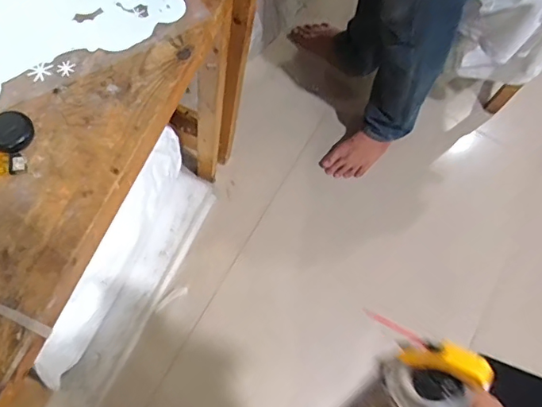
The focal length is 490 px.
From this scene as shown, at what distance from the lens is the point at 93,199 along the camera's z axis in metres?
0.500

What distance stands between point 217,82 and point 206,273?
492 mm

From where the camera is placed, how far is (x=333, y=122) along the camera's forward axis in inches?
55.29

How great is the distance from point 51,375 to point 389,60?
37.71 inches

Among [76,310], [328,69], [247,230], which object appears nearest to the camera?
[76,310]

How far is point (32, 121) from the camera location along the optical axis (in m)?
0.521

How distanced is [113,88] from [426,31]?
715 mm

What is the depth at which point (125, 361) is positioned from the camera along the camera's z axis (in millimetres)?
1083

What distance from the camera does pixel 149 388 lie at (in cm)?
110.5

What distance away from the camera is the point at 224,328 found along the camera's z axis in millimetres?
1174

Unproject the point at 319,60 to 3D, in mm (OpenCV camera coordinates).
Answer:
(126, -388, 1386)

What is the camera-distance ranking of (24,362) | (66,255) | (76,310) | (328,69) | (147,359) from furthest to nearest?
(328,69), (147,359), (76,310), (24,362), (66,255)

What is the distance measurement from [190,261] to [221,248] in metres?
0.083

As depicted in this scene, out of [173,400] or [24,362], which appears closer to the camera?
[24,362]

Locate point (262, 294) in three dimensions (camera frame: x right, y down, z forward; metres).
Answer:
(-0.024, 0.217, 1.184)

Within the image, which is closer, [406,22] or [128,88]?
[128,88]

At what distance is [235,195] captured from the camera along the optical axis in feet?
4.139

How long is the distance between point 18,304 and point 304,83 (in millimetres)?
1107

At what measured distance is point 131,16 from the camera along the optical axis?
1.933 ft

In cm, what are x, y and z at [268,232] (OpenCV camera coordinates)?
(-1.0, 7.3, 124.3)

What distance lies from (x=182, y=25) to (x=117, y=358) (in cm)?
77.8

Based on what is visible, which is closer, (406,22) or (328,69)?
(406,22)

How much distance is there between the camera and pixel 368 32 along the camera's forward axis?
49.55 inches
